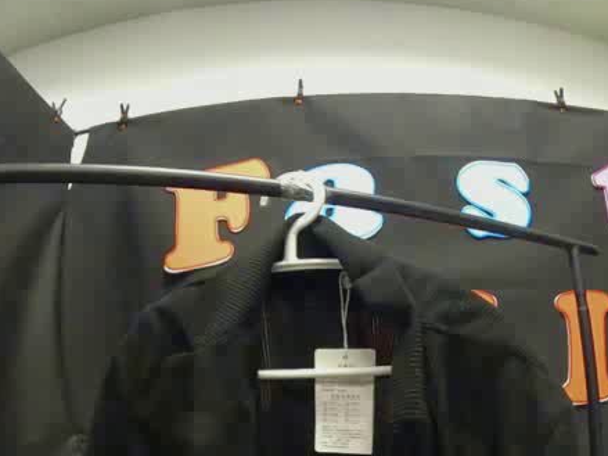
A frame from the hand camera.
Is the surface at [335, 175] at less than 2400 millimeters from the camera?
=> Yes
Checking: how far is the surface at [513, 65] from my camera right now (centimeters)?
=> 165.8 centimeters
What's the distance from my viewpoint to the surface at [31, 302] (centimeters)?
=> 98.4 centimeters
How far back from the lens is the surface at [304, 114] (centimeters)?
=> 134.0 centimeters
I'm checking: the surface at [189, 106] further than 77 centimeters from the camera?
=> Yes
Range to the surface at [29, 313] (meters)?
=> 0.968 meters
